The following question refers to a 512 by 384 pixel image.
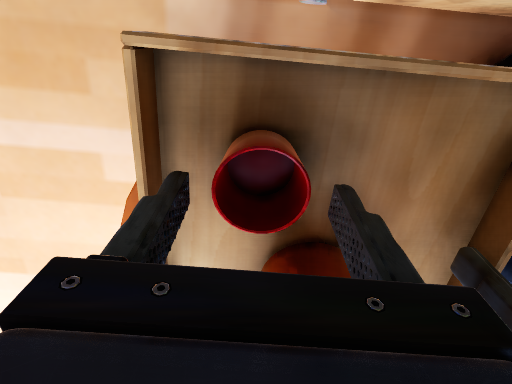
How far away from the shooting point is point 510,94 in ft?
0.567

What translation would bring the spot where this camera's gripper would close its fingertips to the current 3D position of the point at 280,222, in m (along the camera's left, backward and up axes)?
(-0.012, -0.011, -0.017)

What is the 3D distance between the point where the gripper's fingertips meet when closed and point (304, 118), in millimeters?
56

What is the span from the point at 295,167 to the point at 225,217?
0.057 m

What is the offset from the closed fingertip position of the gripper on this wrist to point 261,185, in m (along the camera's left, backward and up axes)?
(-0.001, -0.036, 0.005)

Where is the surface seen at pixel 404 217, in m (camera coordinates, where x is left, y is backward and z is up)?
(-0.107, -0.213, -0.018)

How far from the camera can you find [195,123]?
0.600ft

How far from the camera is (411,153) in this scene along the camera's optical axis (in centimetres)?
19.1

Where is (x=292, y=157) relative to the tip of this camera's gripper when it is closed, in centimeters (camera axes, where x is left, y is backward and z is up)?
(-1.6, 1.4, 1.9)

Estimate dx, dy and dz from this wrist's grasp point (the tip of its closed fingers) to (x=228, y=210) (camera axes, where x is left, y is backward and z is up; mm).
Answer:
(19, -10, -10)

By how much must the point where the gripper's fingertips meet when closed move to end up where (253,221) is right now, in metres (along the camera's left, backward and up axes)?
(0.004, -0.015, -0.017)

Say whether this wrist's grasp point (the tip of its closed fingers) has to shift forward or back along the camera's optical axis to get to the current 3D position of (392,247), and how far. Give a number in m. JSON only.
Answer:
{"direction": "back", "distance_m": 0.052}

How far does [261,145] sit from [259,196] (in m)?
0.060

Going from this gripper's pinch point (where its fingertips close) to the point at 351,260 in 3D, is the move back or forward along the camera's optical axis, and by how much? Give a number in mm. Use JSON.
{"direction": "back", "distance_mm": 40}

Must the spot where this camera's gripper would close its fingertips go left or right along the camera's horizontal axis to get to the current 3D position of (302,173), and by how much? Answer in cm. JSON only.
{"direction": "right", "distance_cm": 2.3}

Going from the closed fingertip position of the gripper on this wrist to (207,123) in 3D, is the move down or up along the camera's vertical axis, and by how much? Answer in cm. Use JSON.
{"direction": "up", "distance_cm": 4.3}

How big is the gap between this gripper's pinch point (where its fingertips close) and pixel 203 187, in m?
0.056

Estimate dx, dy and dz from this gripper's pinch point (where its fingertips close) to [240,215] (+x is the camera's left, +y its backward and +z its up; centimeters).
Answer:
(1.2, -1.6, -1.3)

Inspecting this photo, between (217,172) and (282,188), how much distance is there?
2.39 inches

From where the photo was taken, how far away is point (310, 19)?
20.90 inches
